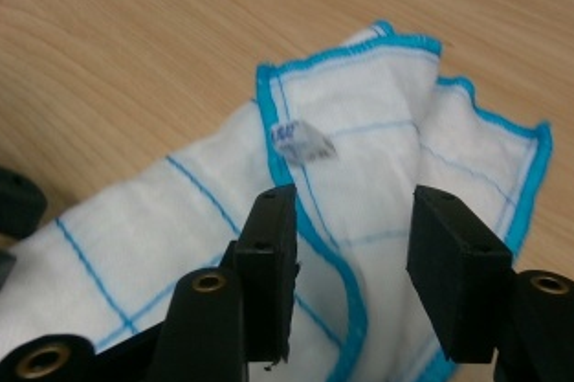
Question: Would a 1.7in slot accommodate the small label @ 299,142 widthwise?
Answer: yes

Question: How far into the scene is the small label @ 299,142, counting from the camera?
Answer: Roughly 0.146m from the viewpoint.

